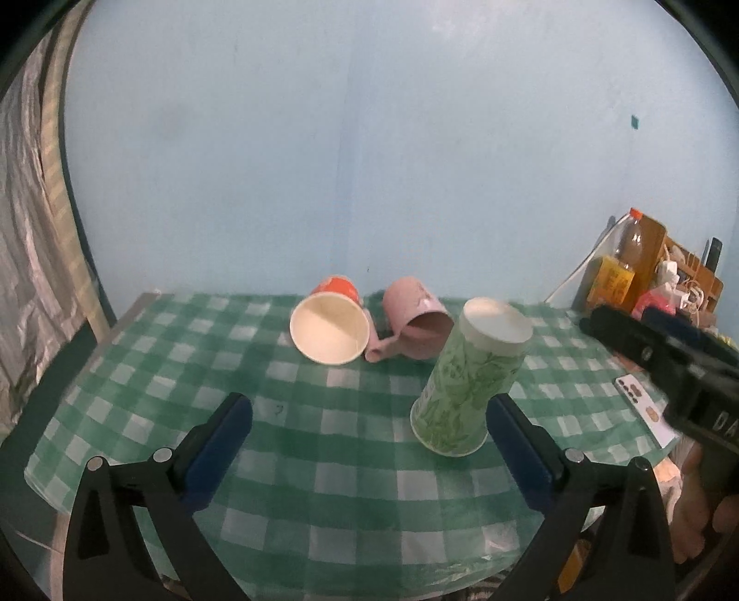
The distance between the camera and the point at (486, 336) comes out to 7.2 inches.
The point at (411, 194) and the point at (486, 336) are 10.8 inches apart.
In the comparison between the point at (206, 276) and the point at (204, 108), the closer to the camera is the point at (204, 108).
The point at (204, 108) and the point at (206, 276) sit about 10.6 inches from each other.
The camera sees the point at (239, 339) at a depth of 13.5 inches.
